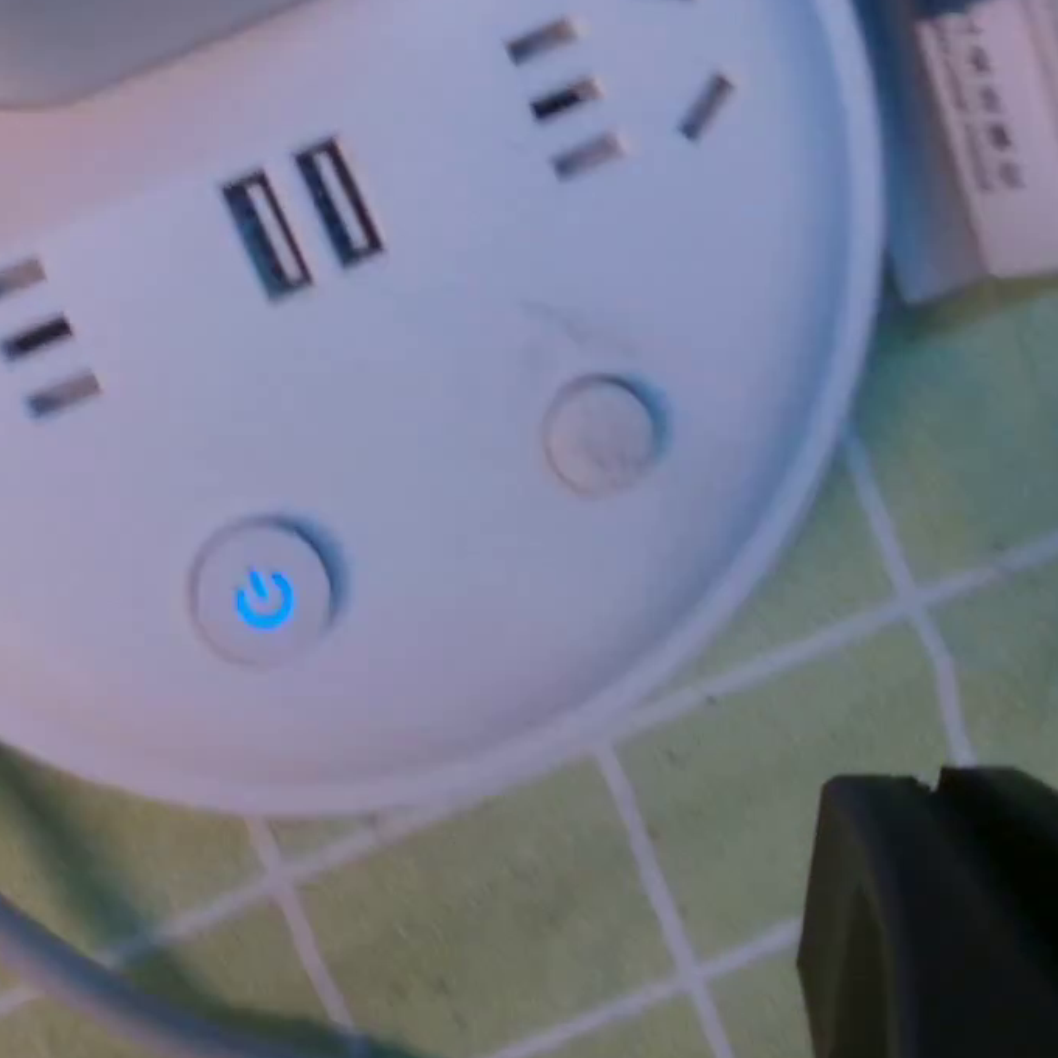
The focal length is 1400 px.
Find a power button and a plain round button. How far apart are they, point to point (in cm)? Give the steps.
Power button: at (263, 591), depth: about 15.5 cm
Plain round button: at (602, 435), depth: about 15.8 cm
Difference in the image plane: about 4.2 cm
Depth difference = 15.8 - 15.5 = 0.3 cm
Straight-line distance = sqrt(difference in the image plane^2 + depth difference^2) = sqrt(4.2^2 + 0.3^2) = 4.2 cm
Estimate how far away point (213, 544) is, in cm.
15.4
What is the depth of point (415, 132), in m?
0.153
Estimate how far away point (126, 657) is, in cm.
15.6
